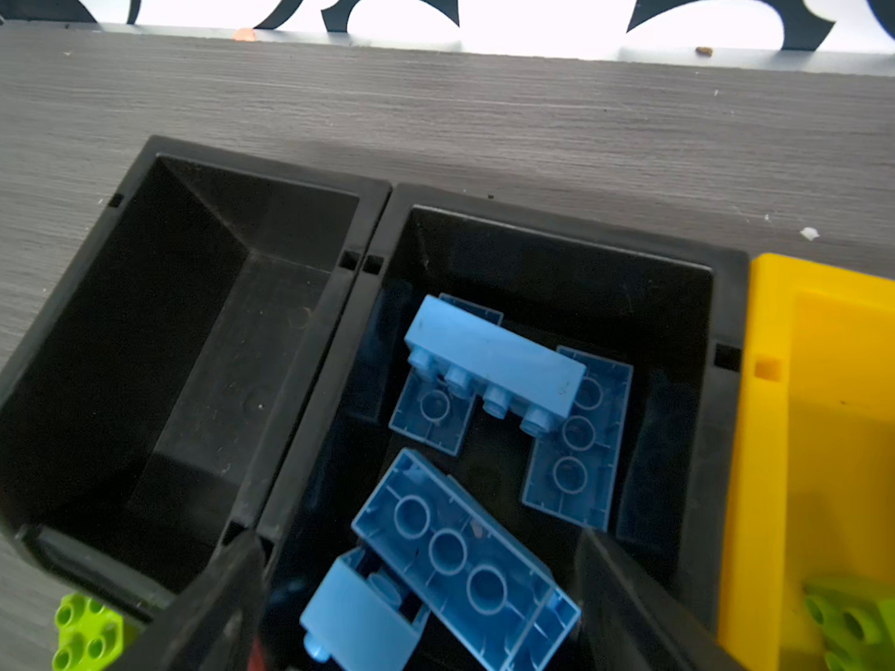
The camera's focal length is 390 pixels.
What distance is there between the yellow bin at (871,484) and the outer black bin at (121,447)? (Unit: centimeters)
32.9 centimeters.
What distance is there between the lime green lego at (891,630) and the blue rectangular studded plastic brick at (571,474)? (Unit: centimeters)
9.8 centimeters.
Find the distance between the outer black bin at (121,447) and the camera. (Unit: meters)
0.191 meters.
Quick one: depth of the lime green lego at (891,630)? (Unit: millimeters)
121 millimeters.
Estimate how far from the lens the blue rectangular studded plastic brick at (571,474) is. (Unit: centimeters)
15.7 centimeters.
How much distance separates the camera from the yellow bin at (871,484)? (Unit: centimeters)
15.8 centimeters.
